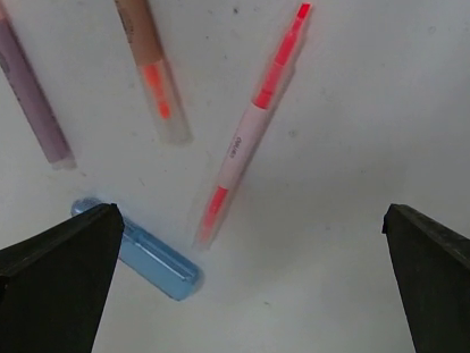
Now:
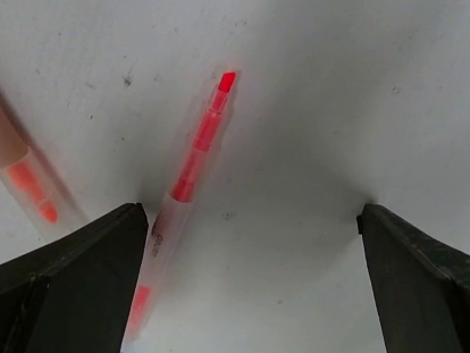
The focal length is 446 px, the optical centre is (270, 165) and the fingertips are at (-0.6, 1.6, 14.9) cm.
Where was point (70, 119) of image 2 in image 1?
[192, 38]
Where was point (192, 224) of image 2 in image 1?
[265, 134]
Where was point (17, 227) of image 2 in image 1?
[140, 126]
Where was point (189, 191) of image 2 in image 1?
[266, 99]
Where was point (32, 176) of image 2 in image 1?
[159, 77]
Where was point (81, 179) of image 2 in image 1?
[190, 88]
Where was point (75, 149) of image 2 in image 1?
[191, 62]
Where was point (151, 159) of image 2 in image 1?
[243, 74]
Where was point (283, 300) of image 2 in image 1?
[329, 224]
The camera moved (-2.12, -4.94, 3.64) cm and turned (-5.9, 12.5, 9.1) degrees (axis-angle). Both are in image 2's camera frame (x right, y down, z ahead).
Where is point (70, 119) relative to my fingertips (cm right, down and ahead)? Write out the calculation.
Same point in image 1: (192, 38)
Lens distortion: small
With the camera's turn undone = (192, 38) rotated by (5.9, -12.5, -9.1) degrees = (56, -1)
Disparity in y = -1 − 119 = -120 px
Pixels from centre = -1 − 165 = -166 px
Depth = (focal length × move down − pixels from centre × move ahead) / disparity = (446 × (-4.94) − (-166) × 3.64) / (-120) = (-2203.24 − (-604.24)) / (-120) = -1599 / (-120) = 13.3 cm
Right of the camera = (x − centre x) × depth / focal length = (70 − 270) × 13.3 / 446 = -6.0 cm
Down from the camera = (y − centre y) × depth / focal length = (119 − 165) × 13.3 / 446 = -1.4 cm
Offset = (right, down, depth) − fingertips = (-6.0, -1.4, 13.3) − (-0.6, 1.6, 14.9) = (-5.4, -3.0, -1.6) cm
Is that point where the fingertips would close? no
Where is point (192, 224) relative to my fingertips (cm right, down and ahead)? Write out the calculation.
Same point in image 1: (265, 134)
Lens distortion: small
With the camera's turn undone = (265, 134) rotated by (5.9, -12.5, -9.1) degrees = (157, 95)
Disparity in y = 95 − 224 = -129 px
Pixels from centre = 95 − 165 = -70 px
Depth = (focal length × move down − pixels from centre × move ahead) / disparity = (446 × (-4.94) − (-70) × 3.64) / (-129) = (-2203.24 − (-254.8)) / (-129) = -1948.44 / (-129) = 15.1 cm
Right of the camera = (x − centre x) × depth / focal length = (192 − 270) × 15.1 / 446 = -2.6 cm
Down from the camera = (y − centre y) × depth / focal length = (224 − 165) × 15.1 / 446 = 2.0 cm
Offset = (right, down, depth) − fingertips = (-2.6, 2.0, 15.1) − (-0.6, 1.6, 14.9) = (-2.0, 0.4, 0.2) cm
Is that point where the fingertips would close? maybe
